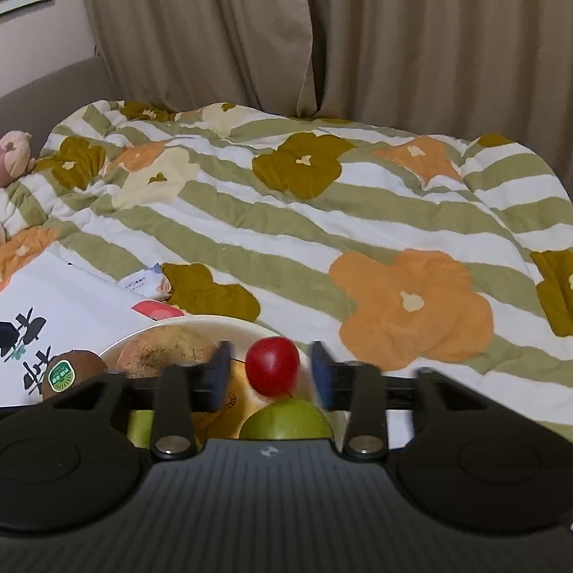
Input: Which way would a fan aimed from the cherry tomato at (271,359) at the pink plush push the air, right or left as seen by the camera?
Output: left
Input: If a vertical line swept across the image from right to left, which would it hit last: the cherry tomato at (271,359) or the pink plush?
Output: the pink plush
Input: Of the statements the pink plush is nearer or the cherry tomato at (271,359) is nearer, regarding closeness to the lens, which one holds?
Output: the cherry tomato is nearer
